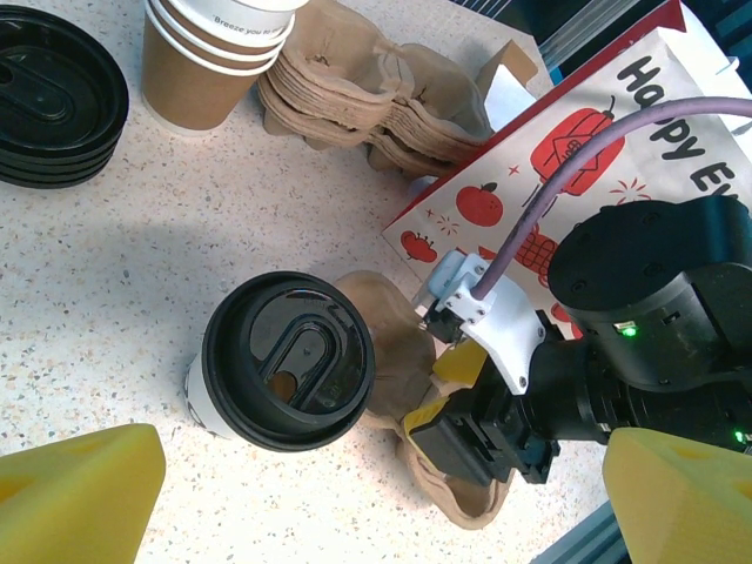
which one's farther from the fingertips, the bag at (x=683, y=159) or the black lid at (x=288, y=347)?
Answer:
the bag
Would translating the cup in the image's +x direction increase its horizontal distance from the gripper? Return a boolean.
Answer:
false
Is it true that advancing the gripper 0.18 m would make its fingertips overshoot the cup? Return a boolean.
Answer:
false
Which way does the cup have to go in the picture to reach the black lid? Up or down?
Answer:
down
